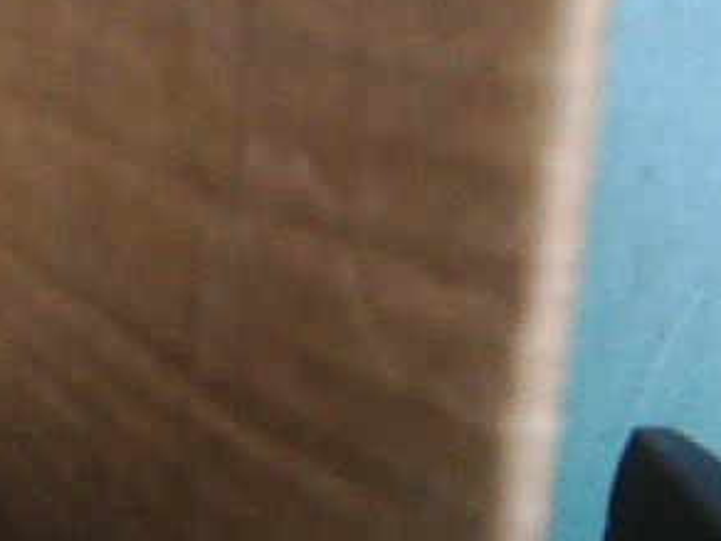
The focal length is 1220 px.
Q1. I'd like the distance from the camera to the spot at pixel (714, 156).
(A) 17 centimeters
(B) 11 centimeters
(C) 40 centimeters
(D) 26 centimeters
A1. (A) 17 centimeters

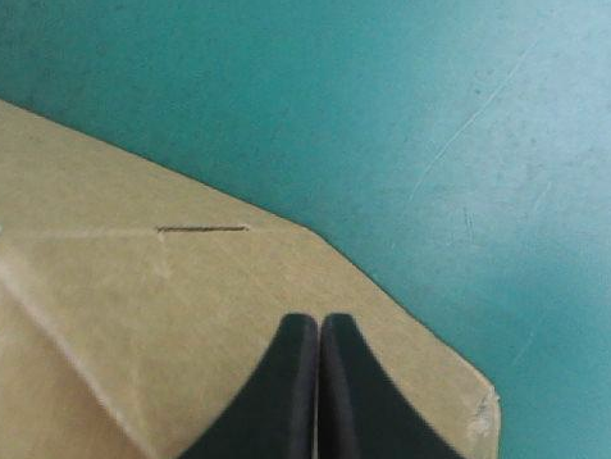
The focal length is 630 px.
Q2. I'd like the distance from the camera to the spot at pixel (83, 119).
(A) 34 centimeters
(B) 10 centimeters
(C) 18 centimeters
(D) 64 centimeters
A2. (A) 34 centimeters

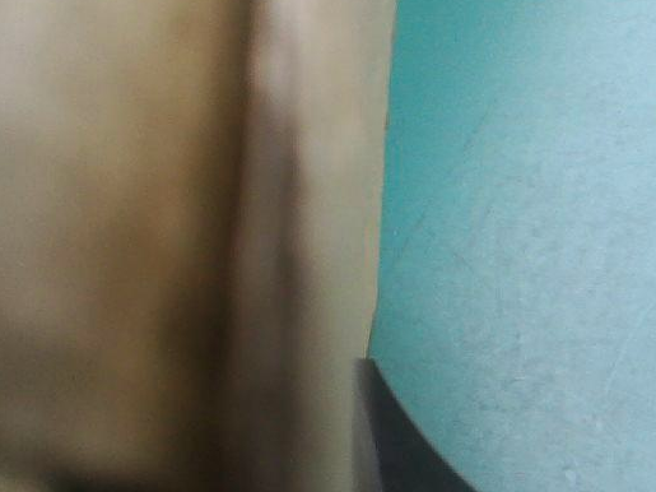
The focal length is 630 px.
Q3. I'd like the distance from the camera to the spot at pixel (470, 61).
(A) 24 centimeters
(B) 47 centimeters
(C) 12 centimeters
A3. (A) 24 centimeters

